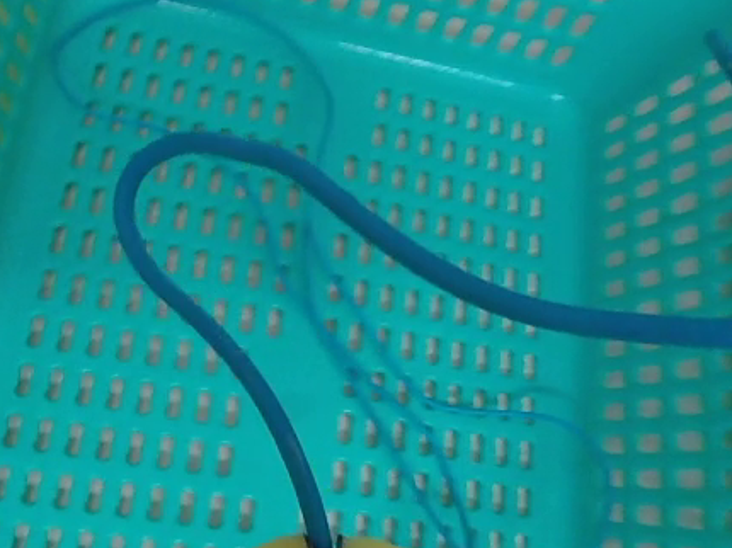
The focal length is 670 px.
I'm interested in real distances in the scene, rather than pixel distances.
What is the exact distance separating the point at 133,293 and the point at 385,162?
98mm

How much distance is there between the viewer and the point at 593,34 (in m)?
0.244

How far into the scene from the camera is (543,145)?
10.19 inches

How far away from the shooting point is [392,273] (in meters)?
0.228

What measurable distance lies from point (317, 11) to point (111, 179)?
0.094m

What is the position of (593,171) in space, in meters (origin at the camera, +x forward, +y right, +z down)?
(0.254, 0.083, -0.037)

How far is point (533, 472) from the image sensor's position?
0.219 metres

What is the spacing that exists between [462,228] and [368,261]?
0.123 feet

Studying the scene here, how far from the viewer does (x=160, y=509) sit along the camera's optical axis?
0.190m

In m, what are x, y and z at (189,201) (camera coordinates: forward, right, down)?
(0.219, -0.058, -0.024)

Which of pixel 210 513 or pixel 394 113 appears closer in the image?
pixel 210 513

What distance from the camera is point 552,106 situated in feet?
0.865

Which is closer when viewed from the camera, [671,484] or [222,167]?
[671,484]

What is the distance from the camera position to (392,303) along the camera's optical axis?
226 millimetres

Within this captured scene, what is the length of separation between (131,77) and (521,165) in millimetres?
142

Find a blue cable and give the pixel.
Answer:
[232,351]

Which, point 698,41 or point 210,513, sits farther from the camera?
point 698,41

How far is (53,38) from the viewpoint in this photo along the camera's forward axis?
8.65 inches
